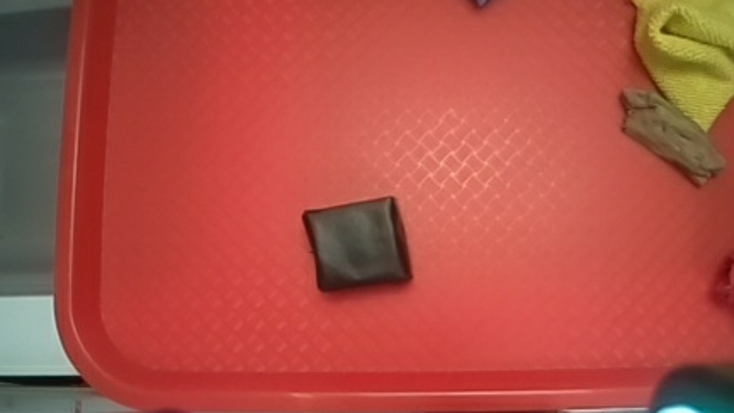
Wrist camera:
real distance the yellow cloth at pixel column 712, row 38 to the red tray at pixel column 237, row 90 = 9.8 inches
the yellow cloth camera depth = 10.8 inches
measured depth of the black block = 11.2 inches
longest extent of the brown scrap = 2.5 inches
est. distance the brown scrap at pixel column 671, row 136 to the black block at pixel column 359, row 245 = 6.8 inches
